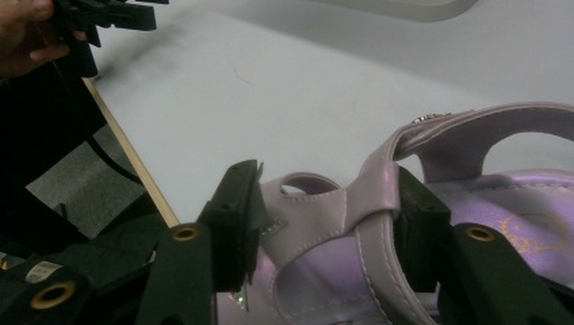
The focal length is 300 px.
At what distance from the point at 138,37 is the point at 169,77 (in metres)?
0.16

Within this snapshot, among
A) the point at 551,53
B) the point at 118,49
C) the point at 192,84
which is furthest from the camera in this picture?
the point at 118,49

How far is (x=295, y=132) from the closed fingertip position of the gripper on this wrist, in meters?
0.09

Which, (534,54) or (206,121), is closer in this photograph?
(534,54)

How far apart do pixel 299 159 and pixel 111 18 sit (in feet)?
0.84

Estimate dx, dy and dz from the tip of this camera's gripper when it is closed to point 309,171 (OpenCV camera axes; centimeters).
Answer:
(0.5, -0.1, 6.6)

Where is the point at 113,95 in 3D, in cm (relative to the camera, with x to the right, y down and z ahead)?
(-20.0, -7.7, 33.8)

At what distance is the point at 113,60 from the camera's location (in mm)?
398

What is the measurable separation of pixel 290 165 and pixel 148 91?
0.690 ft

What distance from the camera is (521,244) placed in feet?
0.32

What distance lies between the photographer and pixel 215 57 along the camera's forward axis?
0.980ft

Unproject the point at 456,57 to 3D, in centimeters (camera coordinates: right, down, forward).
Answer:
(10.8, -6.6, 18.5)

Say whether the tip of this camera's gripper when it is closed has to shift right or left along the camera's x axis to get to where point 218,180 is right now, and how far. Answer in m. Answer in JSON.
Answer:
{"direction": "left", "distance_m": 0.055}

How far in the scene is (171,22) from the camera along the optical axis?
39.7cm

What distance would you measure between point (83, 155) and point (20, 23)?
1.69m

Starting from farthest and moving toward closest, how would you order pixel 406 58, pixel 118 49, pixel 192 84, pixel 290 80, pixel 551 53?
pixel 118 49 > pixel 192 84 > pixel 290 80 > pixel 406 58 > pixel 551 53

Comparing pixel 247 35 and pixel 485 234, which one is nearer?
pixel 485 234

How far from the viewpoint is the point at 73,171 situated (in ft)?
5.40

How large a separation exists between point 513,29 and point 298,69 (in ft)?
0.47

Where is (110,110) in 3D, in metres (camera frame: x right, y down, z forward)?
(-0.192, -0.057, 0.319)

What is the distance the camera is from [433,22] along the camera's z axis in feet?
0.69

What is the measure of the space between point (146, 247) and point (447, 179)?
41.3 centimetres

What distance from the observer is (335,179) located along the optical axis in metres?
0.17

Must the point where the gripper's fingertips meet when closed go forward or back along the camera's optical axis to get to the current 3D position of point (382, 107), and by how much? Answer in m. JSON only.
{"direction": "forward", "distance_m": 0.073}

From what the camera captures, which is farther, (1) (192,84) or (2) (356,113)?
(1) (192,84)

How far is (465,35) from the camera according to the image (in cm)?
19.2

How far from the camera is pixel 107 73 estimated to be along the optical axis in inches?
14.90
